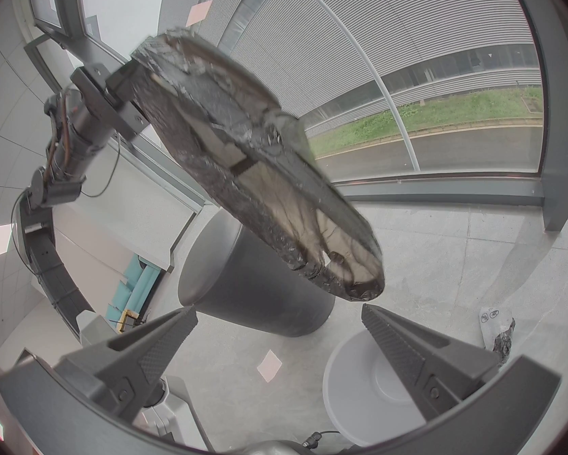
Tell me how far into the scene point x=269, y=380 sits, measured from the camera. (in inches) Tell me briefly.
The camera is 22.8 inches from point x=269, y=380.

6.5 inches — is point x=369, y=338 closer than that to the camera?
no

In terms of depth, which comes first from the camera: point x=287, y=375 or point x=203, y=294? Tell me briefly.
Point x=203, y=294 is nearer.

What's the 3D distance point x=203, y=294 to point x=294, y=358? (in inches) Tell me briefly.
Roughly 18.7 inches in a straight line.

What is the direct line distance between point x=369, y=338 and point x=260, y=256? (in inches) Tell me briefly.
Roughly 11.8 inches.

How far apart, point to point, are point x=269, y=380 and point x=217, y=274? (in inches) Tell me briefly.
The distance is about 23.0 inches.

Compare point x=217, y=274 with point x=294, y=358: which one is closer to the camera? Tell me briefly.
Point x=217, y=274 is closest.

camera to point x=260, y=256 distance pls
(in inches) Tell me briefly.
Close to 15.2 inches.

